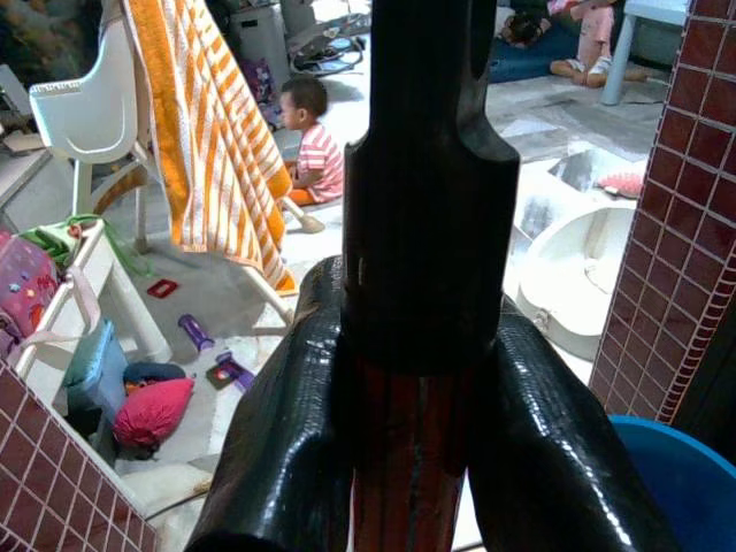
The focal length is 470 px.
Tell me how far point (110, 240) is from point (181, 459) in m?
0.489

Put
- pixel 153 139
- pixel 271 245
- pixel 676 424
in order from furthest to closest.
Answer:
1. pixel 271 245
2. pixel 153 139
3. pixel 676 424

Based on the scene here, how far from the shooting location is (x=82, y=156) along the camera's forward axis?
3.200 feet

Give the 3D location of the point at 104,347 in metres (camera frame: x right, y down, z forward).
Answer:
(-0.588, 0.167, 1.005)

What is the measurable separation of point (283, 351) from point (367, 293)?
0.015 metres

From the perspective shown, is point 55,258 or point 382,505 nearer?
point 382,505

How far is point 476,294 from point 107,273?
1.061 m

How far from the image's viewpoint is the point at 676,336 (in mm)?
635

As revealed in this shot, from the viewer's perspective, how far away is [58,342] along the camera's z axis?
2.440ft

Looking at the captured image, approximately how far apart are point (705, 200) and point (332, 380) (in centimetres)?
63.7

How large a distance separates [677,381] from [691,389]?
22mm

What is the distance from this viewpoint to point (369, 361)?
0.065 m

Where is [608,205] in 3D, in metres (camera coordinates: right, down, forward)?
(0.560, -0.157, 1.093)

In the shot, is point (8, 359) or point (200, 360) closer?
point (8, 359)

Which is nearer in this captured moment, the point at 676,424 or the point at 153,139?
the point at 676,424

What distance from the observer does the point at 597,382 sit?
2.805ft

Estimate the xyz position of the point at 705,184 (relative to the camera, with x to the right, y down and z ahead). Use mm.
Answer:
(392, -102, 542)

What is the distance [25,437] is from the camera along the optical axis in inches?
21.91

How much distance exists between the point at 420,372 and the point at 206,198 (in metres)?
1.039

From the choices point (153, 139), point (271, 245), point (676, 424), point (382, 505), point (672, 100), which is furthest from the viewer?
point (271, 245)

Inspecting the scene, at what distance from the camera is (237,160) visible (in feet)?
3.579

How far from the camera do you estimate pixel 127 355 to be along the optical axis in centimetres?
112.1

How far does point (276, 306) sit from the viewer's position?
114.4 cm
